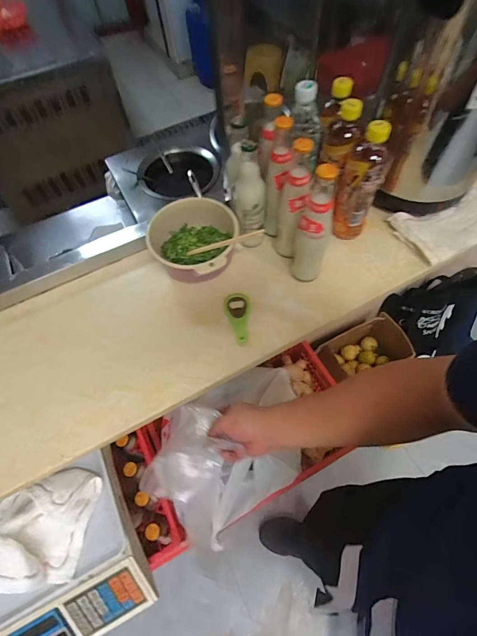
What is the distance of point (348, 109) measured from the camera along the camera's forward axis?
1.719ft

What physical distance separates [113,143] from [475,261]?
5.933 feet

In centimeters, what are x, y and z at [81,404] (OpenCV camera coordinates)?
(-25.5, 14.1, 54.2)

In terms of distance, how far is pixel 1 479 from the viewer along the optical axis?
0.493m

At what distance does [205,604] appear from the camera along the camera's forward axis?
3.622ft

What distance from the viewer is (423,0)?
1.562ft

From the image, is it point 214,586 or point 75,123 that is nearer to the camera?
point 214,586

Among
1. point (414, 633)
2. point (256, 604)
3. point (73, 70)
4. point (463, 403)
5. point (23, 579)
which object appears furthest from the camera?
point (73, 70)

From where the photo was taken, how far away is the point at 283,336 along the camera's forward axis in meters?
0.581

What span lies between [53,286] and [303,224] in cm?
48.6

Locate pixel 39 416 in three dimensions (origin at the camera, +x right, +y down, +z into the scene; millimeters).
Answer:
(-320, 159, 539)

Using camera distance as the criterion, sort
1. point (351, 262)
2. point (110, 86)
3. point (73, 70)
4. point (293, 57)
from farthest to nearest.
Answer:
point (293, 57) → point (110, 86) → point (73, 70) → point (351, 262)

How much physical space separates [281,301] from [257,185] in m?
0.207

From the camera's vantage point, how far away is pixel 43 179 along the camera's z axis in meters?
1.834

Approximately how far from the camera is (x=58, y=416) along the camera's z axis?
1.759ft

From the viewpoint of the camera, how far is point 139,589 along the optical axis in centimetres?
54.7

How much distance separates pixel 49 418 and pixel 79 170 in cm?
178.8

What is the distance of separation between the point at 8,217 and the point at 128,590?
237.8cm

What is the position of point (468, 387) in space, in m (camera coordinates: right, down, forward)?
(0.249, 0.076, 0.362)

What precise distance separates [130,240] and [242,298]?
0.805 feet

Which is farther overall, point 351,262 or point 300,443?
point 351,262

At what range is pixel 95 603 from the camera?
53.4cm
